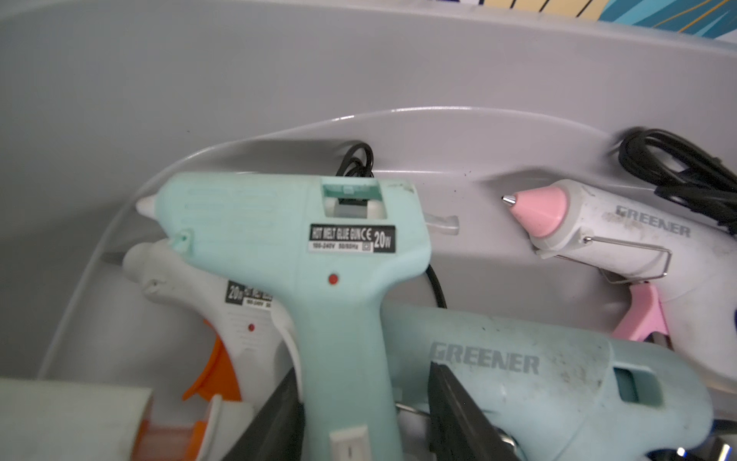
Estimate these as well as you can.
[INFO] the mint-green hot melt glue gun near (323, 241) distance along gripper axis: 0.9 cm
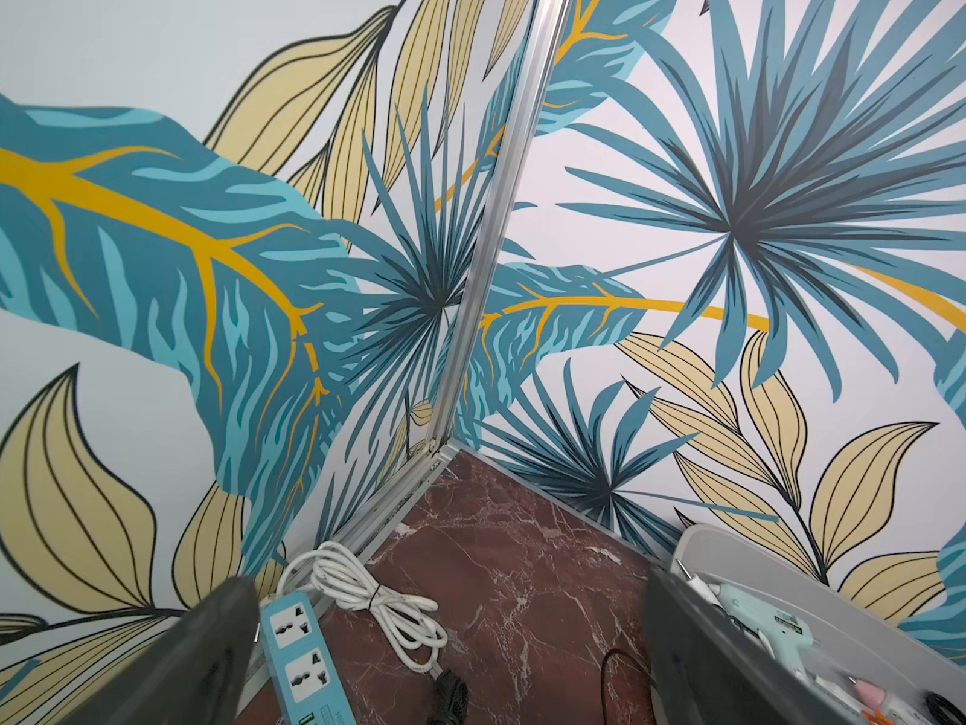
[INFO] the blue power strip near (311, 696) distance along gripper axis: 14.1 cm
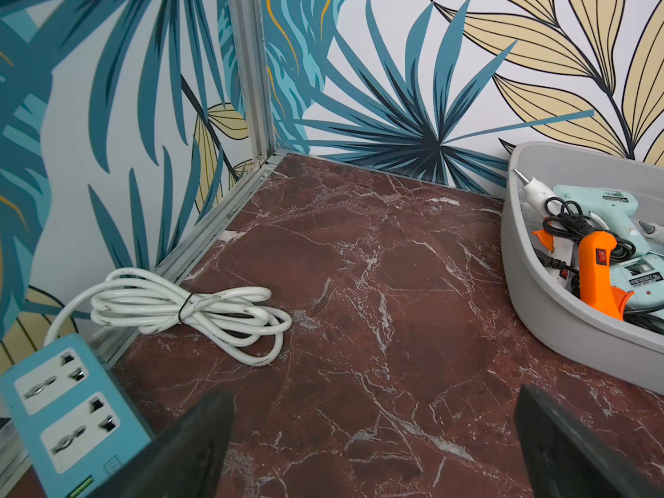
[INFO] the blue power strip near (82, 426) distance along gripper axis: 6.1 cm
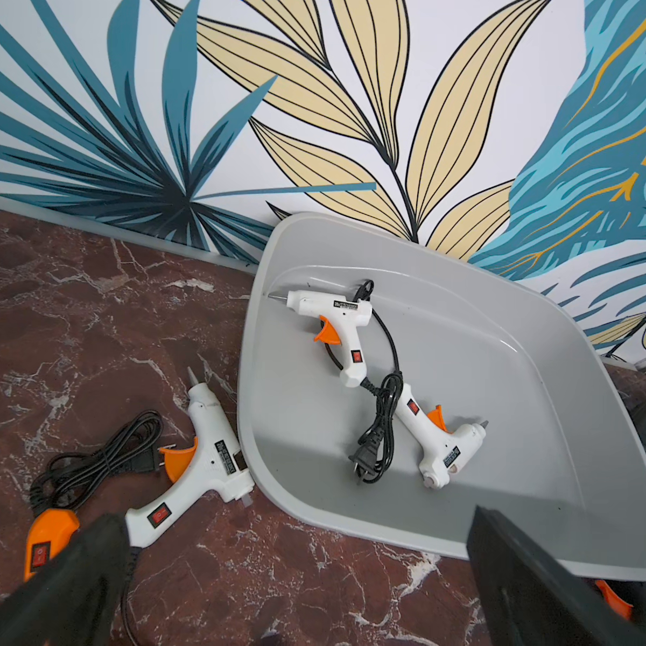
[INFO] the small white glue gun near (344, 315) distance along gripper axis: 32.2 cm
